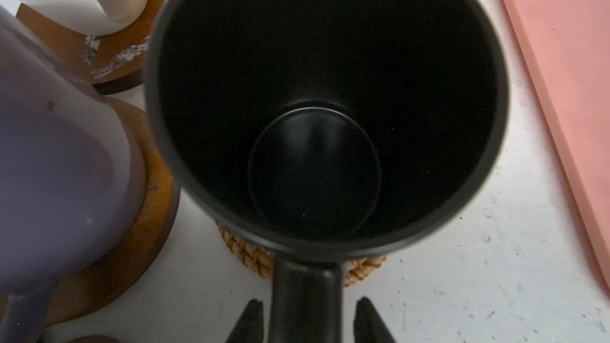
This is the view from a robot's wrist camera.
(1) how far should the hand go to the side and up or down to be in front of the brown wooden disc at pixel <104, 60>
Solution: Adjust 11.9 centimeters to the left and 5.5 centimeters up.
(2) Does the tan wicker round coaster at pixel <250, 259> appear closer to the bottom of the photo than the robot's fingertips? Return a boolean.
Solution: False.
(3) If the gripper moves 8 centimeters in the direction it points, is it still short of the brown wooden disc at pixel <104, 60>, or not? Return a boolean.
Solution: true
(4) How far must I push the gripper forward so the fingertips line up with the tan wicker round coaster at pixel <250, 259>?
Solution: Looks like 3.5 centimeters.
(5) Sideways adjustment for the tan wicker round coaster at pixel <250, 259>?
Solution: 2.5 centimeters to the left, approximately.
